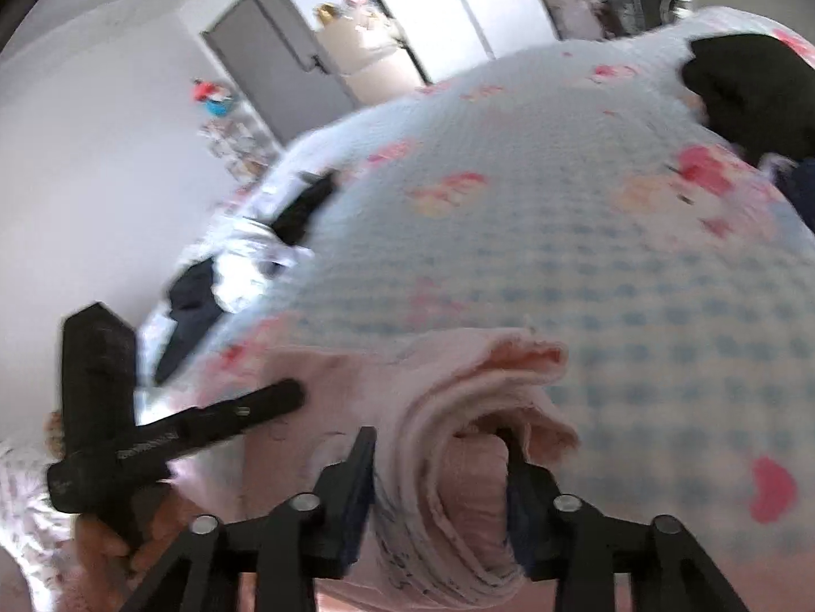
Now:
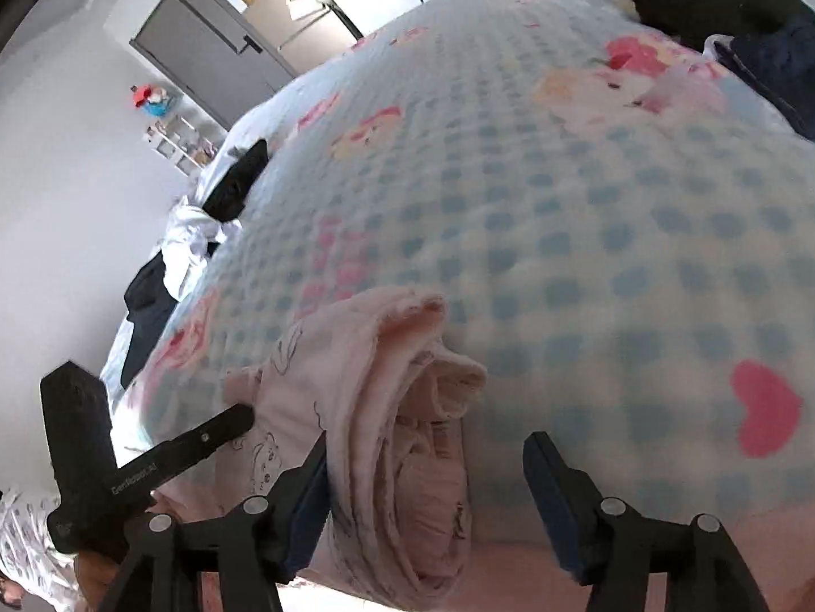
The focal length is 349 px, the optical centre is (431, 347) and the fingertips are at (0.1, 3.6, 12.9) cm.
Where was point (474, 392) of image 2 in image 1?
[567, 452]
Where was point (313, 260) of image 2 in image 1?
[406, 316]
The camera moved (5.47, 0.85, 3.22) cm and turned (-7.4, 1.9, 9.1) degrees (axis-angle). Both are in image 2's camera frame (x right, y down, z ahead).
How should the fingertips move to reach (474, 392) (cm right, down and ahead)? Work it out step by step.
In image 1: (567, 452)
Lens distortion: too large to triangulate
Estimated depth ≈ 12.6 cm
Right of the camera = (x − centre x) × depth ÷ focal length = (474 − 431) × 12.6 ÷ 349 = 1.6 cm
Down from the camera = (y − centre y) × depth ÷ focal length = (392 − 347) × 12.6 ÷ 349 = 1.6 cm
From the fingertips = (right, down, depth) − fingertips = (1.6, 1.6, 12.6) − (0.1, 3.6, 12.9) = (1.5, -2.0, -0.3) cm
Between the fingers? no
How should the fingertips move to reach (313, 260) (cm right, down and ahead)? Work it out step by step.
In image 1: (406, 316)
Lens distortion: too large to triangulate
Estimated depth ≈ 25.9 cm
Right of the camera ≈ -9.3 cm
Down from the camera ≈ -6.8 cm
From the fingertips = (right, down, depth) − fingertips = (-9.3, -6.8, 25.9) − (0.1, 3.6, 12.9) = (-9.4, -10.4, 13.0) cm
Between the fingers? no
